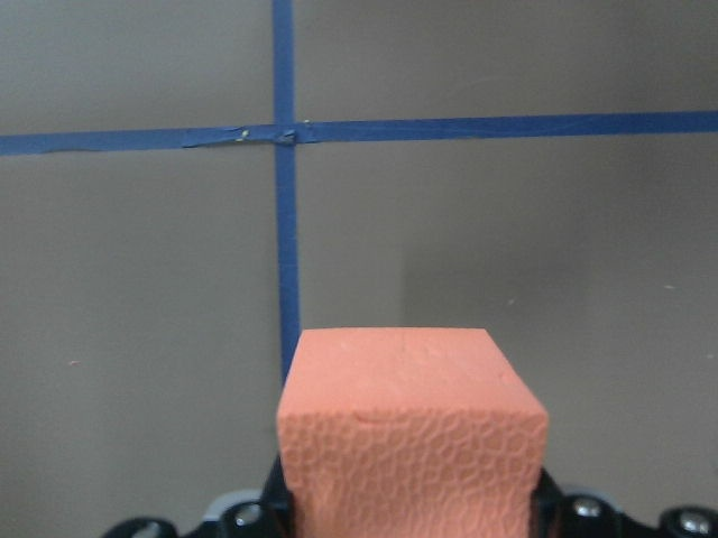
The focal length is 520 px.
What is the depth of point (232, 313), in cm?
25.9
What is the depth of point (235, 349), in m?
0.260
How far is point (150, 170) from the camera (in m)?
0.257
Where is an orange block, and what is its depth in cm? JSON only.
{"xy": [412, 428], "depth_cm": 11.4}
